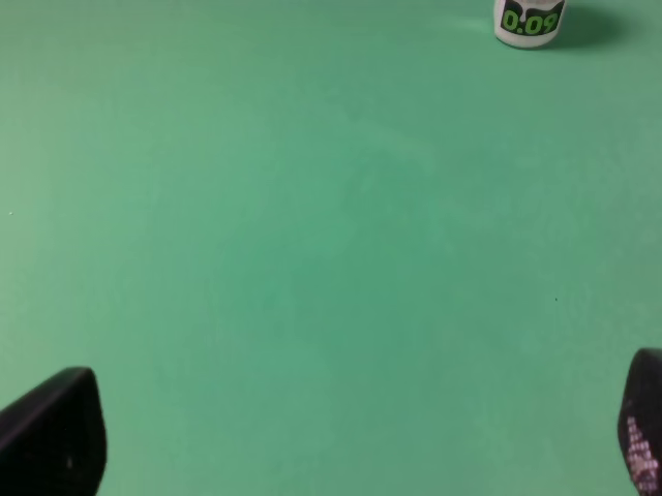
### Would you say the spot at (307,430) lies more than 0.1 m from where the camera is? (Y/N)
Y

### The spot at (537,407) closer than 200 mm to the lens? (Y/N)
N

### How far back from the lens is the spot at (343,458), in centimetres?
Its depth is about 30.4 cm.

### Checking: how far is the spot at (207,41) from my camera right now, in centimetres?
I'd estimate 52.1 cm.

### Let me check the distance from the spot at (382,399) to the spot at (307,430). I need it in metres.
roughly 0.041 m

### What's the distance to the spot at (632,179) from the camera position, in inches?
Maybe 15.8 in.

